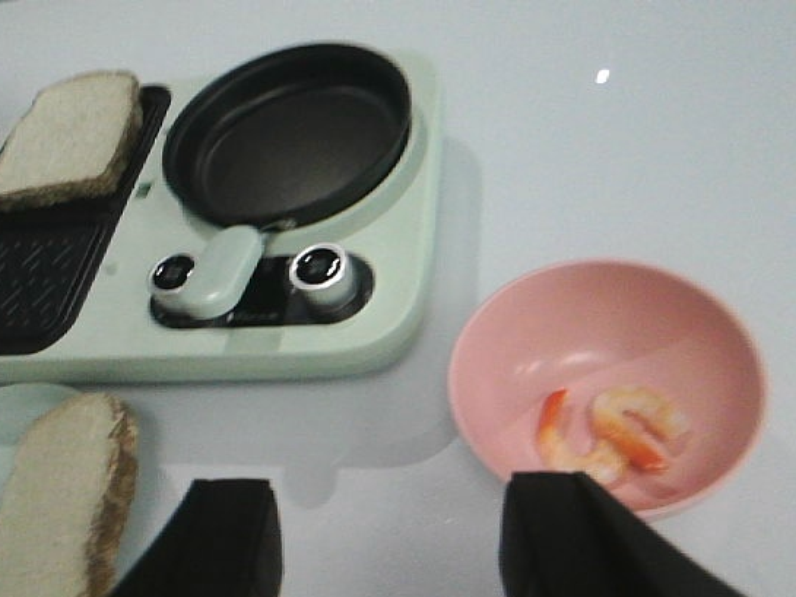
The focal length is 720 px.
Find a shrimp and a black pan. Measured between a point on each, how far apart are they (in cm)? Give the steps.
Shrimp: pixel (631, 415), depth ≈ 34.9 cm
Black pan: pixel (294, 135), depth ≈ 47.4 cm
Gap across the image ≈ 24.6 cm
Depth gap = 47.4 - 34.9 = 12.5 cm
Distance = √(gap across the image² + depth gap²) = √(24.6² + 12.5²) = 27.6 cm
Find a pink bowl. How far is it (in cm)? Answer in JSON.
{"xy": [586, 327], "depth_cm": 36.8}
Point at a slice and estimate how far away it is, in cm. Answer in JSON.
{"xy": [44, 575], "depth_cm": 34.3}
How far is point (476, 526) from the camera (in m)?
0.355
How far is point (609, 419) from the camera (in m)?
0.350
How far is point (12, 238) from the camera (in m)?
0.494
